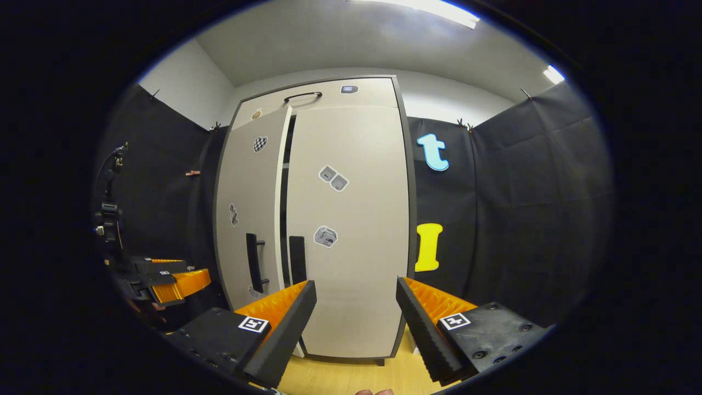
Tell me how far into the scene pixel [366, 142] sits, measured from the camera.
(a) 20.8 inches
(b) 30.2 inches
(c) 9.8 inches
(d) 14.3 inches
d
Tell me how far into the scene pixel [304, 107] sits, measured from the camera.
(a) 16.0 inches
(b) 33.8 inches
a
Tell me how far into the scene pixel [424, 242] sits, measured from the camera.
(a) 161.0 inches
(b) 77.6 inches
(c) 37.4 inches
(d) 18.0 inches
c
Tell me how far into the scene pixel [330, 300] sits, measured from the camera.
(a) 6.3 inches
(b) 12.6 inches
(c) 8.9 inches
b
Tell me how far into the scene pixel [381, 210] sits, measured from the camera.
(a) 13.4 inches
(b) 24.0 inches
a
